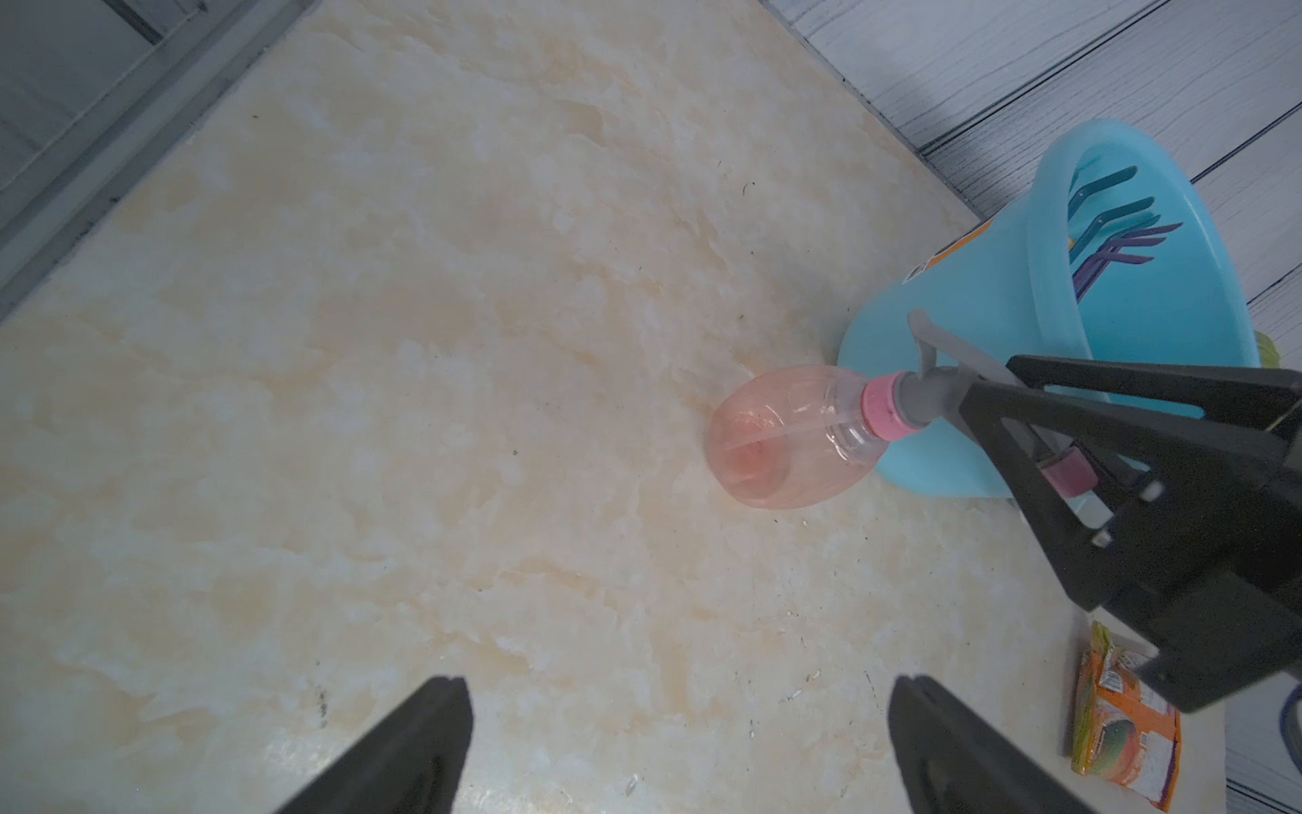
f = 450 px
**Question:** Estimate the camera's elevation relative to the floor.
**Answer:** It's 28.5 cm up.

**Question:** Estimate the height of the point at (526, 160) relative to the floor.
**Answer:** It's 0.0 cm up.

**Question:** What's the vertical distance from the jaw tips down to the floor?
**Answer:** The drop is 19.0 cm.

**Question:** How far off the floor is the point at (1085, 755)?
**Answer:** It's 1.8 cm up.

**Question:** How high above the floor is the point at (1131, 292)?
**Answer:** Its height is 14.3 cm.

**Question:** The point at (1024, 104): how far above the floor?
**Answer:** Its height is 7.5 cm.

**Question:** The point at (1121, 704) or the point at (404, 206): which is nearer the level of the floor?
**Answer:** The point at (404, 206) is lower.

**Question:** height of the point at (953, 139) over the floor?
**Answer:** It's 1.8 cm up.

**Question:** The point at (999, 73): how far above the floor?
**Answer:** It's 7.7 cm up.

